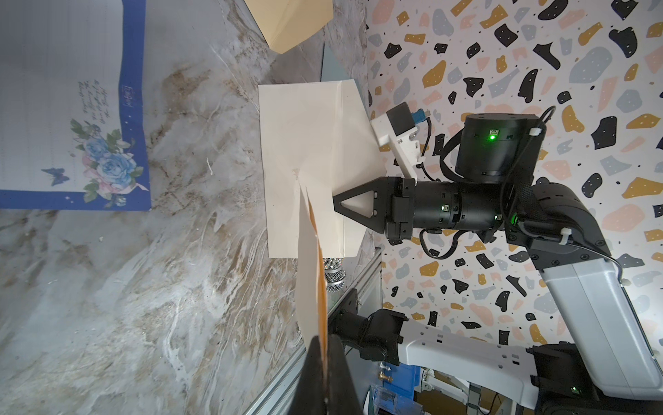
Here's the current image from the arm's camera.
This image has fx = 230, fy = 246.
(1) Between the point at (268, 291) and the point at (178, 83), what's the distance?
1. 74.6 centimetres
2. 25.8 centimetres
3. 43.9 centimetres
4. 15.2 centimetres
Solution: 2
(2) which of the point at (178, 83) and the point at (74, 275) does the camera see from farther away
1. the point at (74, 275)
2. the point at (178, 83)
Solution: 2
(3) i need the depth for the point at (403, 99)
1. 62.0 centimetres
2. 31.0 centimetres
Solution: 1
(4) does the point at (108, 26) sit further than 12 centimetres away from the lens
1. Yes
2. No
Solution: 1
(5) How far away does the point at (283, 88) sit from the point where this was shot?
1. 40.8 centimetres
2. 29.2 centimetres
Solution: 2
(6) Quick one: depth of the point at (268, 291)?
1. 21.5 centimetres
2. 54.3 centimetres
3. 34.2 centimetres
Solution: 3
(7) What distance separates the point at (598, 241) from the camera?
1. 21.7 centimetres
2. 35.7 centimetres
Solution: 1
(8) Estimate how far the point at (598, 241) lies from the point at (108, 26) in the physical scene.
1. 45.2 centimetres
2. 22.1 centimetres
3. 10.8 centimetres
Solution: 1
